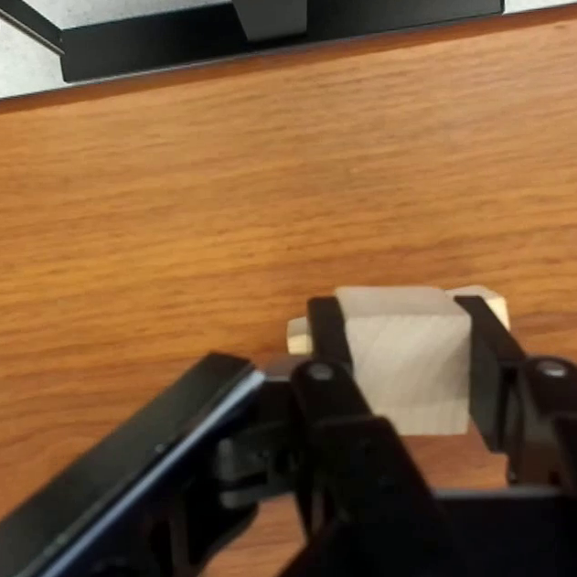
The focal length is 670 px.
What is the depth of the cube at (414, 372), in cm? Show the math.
Actual size ≈ 3.8 cm
Edge pixels: (414, 286), (414, 435)
Apparent size = 435 - 286 = 149 px
Distance = focal length × actual size / apparent size = 670 × 3.8 / 149 = 17.1 cm
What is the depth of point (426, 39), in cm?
20.7
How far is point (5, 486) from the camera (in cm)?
22.8
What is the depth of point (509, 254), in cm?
21.2
